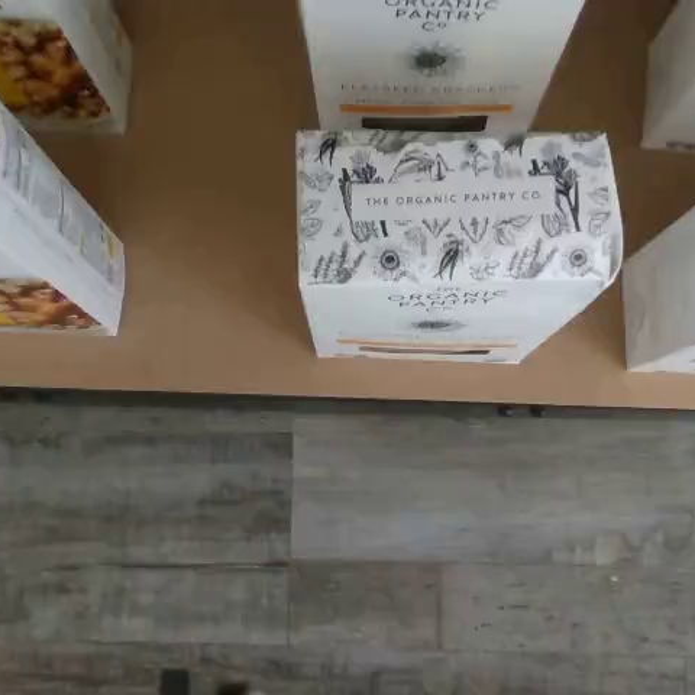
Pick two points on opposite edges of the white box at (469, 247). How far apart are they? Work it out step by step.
Real span ≈ 12.2 cm
Opposite edges: (300, 245), (620, 249)
Span in pixels = √((620 − 300)² + (249 − 245)²) = 320 px
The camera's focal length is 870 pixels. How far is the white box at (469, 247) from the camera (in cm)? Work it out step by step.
Depth = focal length × real span ÷ span in pixels = 870 × 12.2 ÷ 320 = 33.2 cm
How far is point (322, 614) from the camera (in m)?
0.561
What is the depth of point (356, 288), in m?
0.340
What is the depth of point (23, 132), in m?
0.368
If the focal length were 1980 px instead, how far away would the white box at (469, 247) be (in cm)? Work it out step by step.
Depth = focal length × real span ÷ span in pixels = 1980 × 12.2 ÷ 320 = 75.5 cm
